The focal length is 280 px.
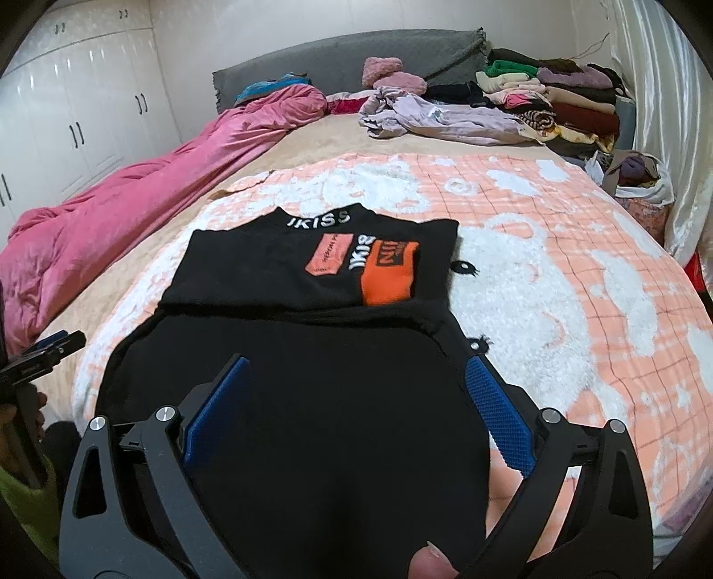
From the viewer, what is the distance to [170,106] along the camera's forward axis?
1.947m

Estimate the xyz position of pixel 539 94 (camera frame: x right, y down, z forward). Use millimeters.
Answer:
(1063, -1102, 1035)

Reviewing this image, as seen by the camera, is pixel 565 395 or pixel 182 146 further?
pixel 182 146

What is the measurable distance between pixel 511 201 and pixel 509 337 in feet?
0.965

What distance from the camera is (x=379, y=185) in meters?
0.500

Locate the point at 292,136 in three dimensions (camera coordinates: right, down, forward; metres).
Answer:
(-0.301, -0.694, 1.138)

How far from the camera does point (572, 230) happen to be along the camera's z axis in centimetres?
32.4

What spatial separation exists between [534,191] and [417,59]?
68.14 inches

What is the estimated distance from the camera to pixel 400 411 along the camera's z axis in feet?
0.605

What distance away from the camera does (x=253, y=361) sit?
234 millimetres

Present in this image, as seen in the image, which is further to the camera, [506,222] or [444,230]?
[506,222]

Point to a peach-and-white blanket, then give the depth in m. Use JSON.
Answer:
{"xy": [557, 275], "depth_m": 0.261}

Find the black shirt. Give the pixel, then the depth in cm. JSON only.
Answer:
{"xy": [312, 311], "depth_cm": 26.8}

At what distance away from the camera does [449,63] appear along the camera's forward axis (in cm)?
139.2

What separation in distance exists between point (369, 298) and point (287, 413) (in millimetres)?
132

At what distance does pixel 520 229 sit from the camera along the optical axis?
342 millimetres

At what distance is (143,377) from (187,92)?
297.6 cm

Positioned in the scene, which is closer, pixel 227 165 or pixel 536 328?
pixel 536 328

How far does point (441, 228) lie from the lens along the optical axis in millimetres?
324
